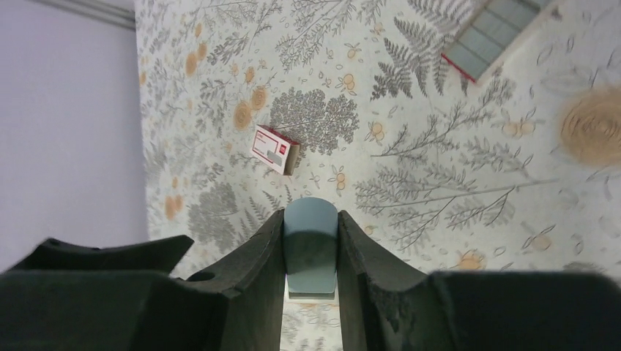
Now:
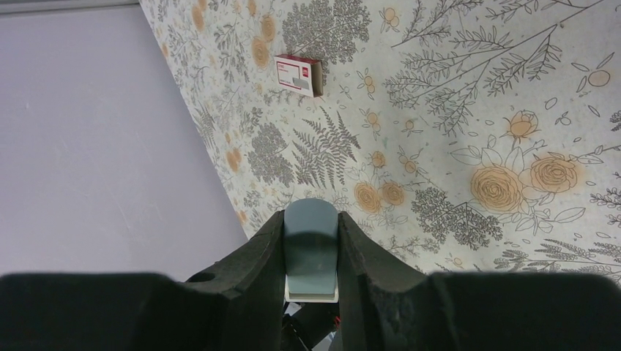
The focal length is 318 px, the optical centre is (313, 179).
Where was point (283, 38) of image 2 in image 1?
[270, 112]
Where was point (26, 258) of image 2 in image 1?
out of view
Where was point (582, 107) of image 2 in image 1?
[524, 263]
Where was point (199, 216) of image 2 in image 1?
hidden
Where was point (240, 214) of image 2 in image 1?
hidden
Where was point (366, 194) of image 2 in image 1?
hidden
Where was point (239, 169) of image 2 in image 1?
[174, 218]
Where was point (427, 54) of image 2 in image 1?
[401, 173]
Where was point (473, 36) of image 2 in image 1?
[445, 172]
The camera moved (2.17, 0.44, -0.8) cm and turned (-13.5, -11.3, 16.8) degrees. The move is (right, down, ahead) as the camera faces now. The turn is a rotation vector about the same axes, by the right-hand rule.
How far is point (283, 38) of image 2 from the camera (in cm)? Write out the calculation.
In image 1: (270, 112)
Lens distortion: small
Corrected for the turn = (270, 112) rotated by (13.5, 11.3, -16.8) degrees = (301, 38)
Disparity in x = 301 − 283 = 18 px
Pixels from centre = 301 − 313 = -12 px
Depth = (focal length × move right − pixels from centre × move ahead) ÷ disparity = (318 × 2.17 − (-12) × (-0.8)) ÷ 18 = (690.06 − 9.6) ÷ 18 = 680.46 ÷ 18 = 37.8 cm
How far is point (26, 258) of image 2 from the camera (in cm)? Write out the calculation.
In image 1: out of view, so can't triangulate
Depth by eye ≈ 58.8 cm
